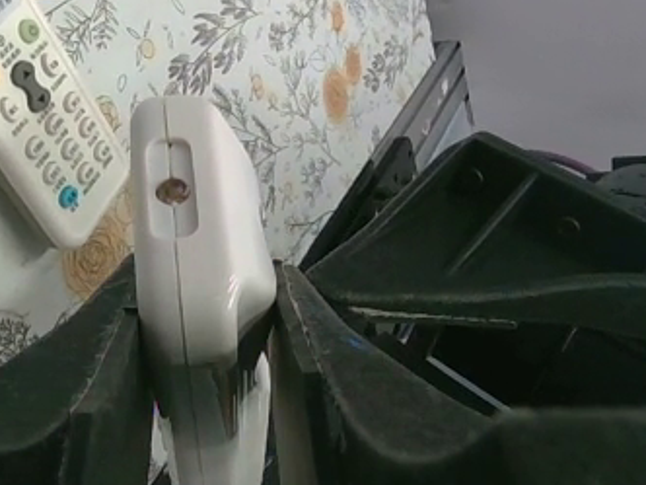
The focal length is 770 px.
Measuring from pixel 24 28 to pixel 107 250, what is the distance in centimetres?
10.6

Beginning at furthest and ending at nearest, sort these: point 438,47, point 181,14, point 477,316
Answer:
point 438,47 → point 181,14 → point 477,316

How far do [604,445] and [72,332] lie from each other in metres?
0.080

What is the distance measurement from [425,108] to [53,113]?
48.7cm

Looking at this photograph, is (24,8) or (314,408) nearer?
(314,408)

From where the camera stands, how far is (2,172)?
240 mm

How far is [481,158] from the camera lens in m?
0.232

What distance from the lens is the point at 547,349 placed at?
0.249 m

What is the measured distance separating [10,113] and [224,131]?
0.140 m

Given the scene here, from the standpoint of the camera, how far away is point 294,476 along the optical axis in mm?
98

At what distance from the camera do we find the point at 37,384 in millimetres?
83

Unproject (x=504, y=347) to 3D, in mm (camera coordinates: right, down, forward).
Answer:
(57, 33, 258)

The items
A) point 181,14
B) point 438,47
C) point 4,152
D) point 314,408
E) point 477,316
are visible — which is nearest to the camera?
point 314,408

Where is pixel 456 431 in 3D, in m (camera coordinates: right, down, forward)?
(0.012, 0.017, 0.073)

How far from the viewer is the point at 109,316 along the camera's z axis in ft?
0.350

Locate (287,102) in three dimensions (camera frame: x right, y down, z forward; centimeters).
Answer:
(-2.2, -8.5, 45.9)

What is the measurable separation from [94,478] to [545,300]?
5.68 inches

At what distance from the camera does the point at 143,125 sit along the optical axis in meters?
0.118

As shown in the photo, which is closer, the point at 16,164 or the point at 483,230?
the point at 483,230

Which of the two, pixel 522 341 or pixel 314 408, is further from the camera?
pixel 522 341

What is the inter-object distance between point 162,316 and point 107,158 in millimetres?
182

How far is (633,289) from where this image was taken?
0.199 metres

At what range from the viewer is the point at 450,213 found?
0.224 meters
